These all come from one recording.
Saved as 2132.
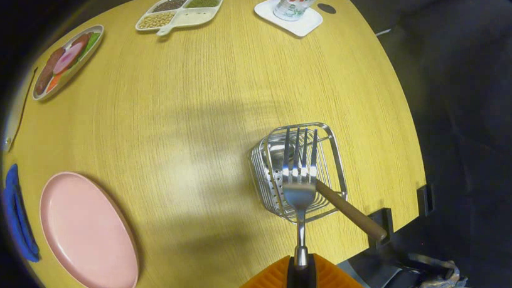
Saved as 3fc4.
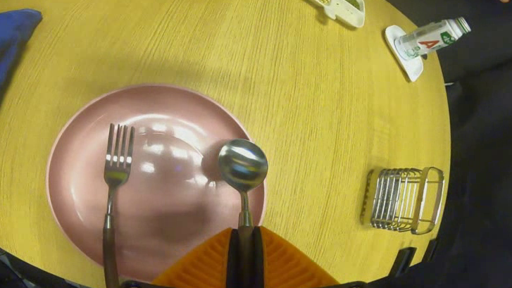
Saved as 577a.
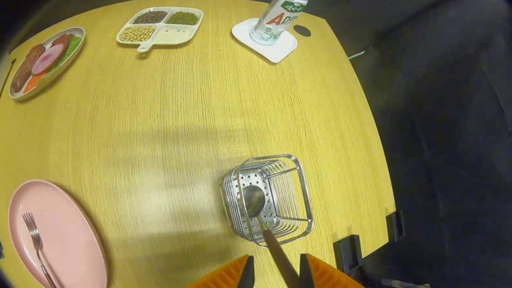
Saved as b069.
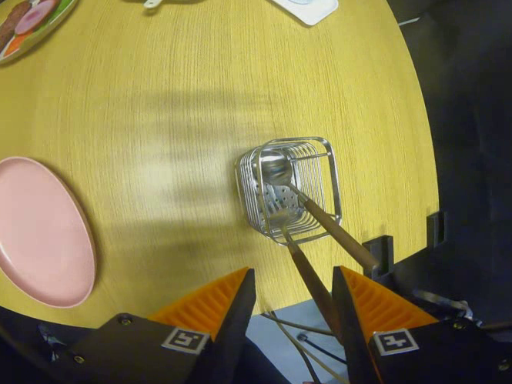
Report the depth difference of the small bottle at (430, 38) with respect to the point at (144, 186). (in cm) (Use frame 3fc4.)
The small bottle at (430, 38) is farther by 13.9 cm.

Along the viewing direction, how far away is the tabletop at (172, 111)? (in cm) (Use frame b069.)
About 29.4 cm.

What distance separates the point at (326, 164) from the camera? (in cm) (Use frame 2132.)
32.1 cm, roughly.

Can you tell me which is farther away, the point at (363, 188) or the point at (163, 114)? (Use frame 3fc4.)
The farther one is the point at (363, 188).

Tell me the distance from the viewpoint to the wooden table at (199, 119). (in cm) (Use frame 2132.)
Somewhere near 29.9 cm.

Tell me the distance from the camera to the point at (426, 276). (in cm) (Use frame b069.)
Around 97.0 cm.

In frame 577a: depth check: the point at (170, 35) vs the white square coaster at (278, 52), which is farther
The white square coaster at (278, 52) lies farther out.

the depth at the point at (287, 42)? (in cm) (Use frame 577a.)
46.7 cm or so.

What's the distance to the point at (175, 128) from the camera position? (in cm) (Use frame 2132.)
28.9 cm from the camera.

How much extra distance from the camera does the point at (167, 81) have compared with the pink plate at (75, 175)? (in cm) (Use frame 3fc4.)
6.2 cm behind.

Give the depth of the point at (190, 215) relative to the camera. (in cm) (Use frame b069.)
I'd estimate 30.6 cm.

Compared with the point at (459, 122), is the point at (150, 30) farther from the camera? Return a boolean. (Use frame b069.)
false

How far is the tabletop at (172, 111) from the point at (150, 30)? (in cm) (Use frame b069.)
That's roughly 16.3 cm.

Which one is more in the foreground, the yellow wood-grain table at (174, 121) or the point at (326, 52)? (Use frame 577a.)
I'd say the yellow wood-grain table at (174, 121).

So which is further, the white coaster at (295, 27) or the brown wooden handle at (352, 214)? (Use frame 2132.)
The white coaster is further away.

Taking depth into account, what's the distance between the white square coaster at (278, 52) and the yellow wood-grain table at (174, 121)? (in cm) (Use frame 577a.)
My estimate is 28.8 cm.

